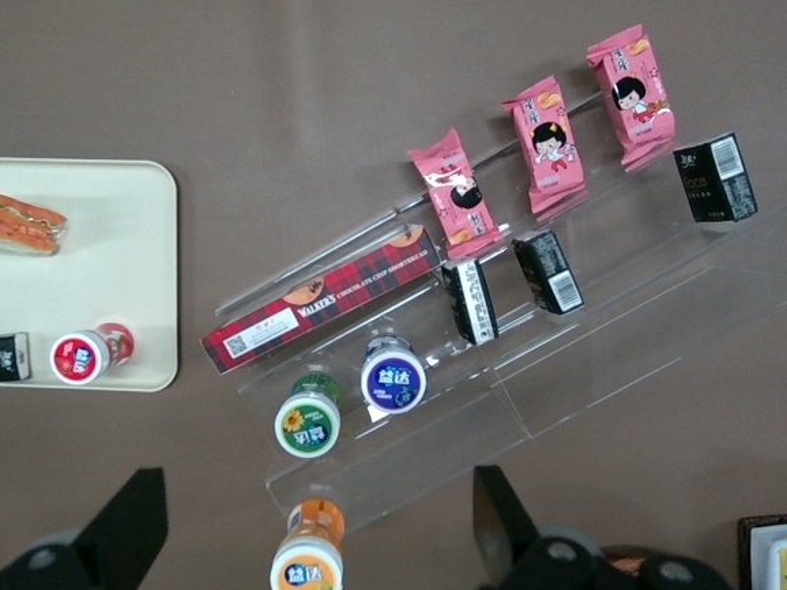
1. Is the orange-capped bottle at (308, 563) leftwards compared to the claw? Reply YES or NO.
YES.
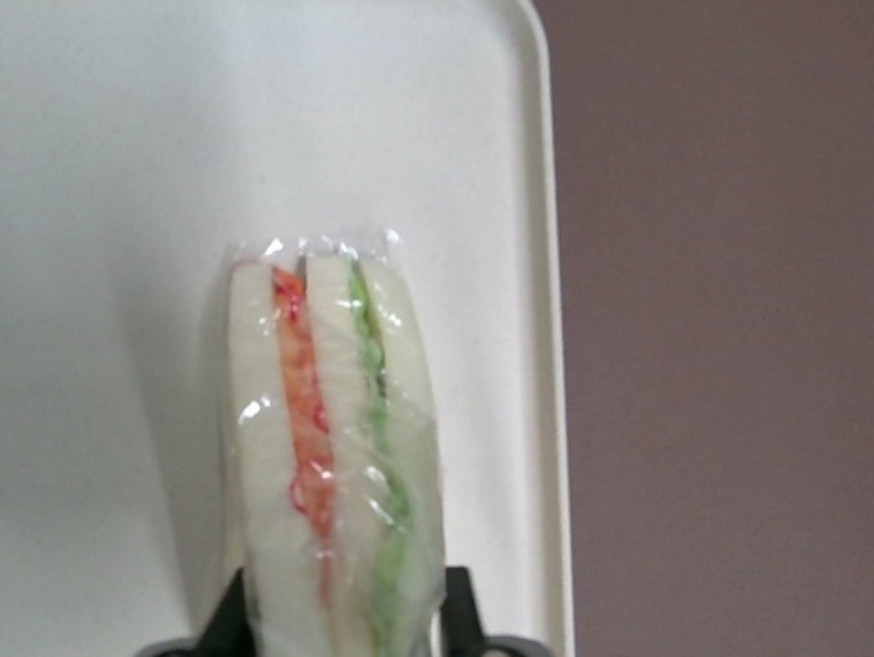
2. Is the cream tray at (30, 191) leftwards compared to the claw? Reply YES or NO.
YES.
